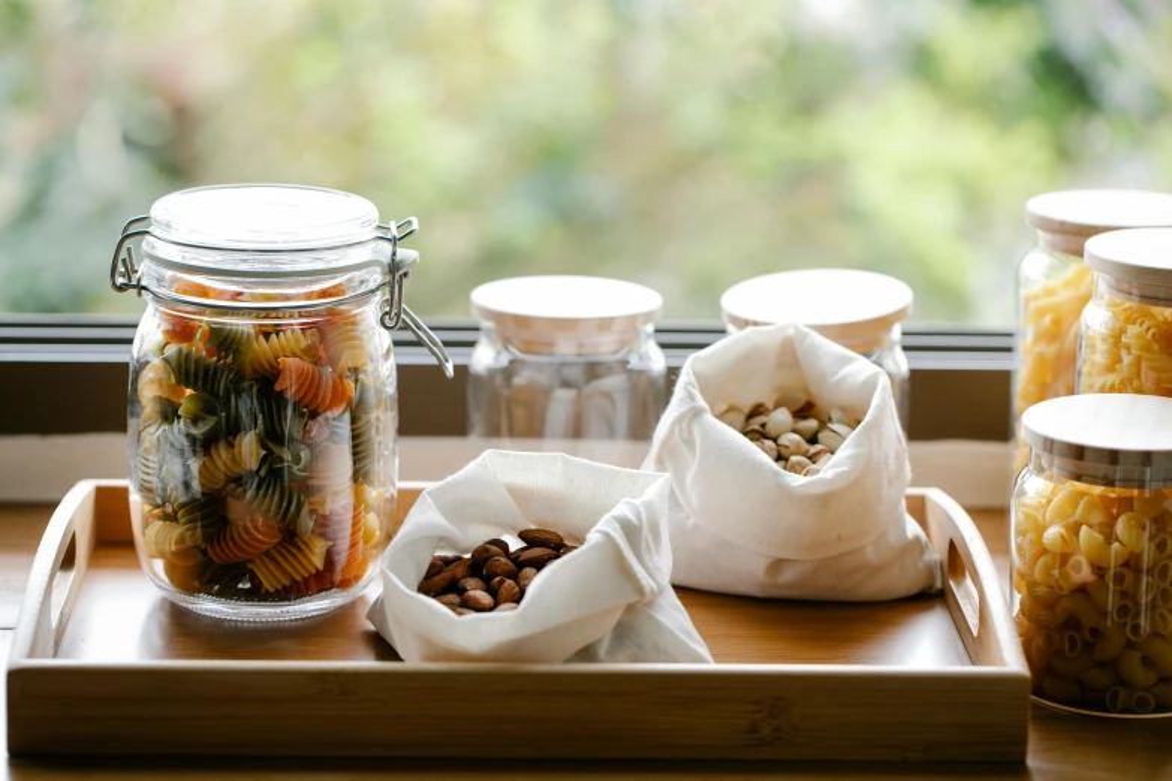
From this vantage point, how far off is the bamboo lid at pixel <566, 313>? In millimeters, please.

Somewhere near 1013 mm.

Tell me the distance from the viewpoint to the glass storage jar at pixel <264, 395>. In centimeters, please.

The depth is 86.5 cm.

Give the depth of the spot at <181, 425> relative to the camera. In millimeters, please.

Close to 874 mm.

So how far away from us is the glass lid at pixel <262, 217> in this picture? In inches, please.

About 35.0 in from the camera.

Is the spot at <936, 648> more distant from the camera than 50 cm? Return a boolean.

true

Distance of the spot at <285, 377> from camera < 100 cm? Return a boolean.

true

